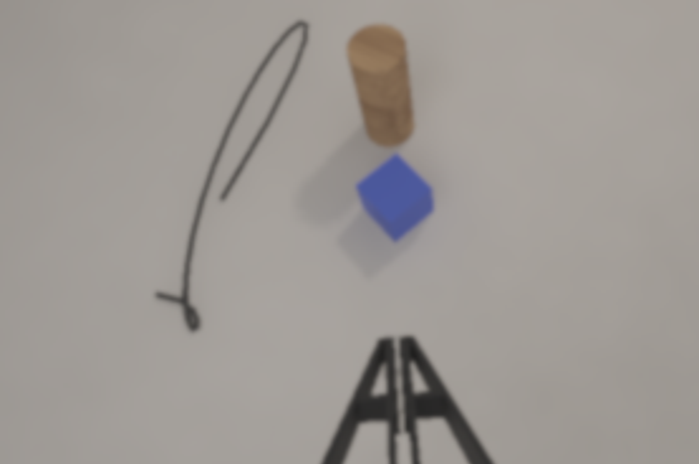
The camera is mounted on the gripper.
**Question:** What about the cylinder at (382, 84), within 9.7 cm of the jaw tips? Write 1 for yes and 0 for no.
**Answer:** 0

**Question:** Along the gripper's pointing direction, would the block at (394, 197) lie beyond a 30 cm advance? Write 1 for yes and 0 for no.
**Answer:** 0

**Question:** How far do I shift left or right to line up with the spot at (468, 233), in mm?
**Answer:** Probably 53 mm to the right.

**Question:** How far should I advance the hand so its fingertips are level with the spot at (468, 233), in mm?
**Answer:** Still 197 mm.

